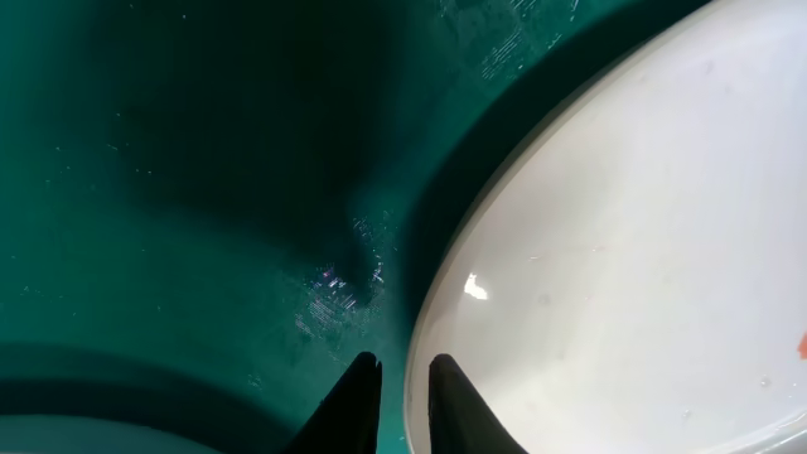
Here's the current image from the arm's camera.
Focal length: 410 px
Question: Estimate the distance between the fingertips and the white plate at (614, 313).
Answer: 0.065 metres

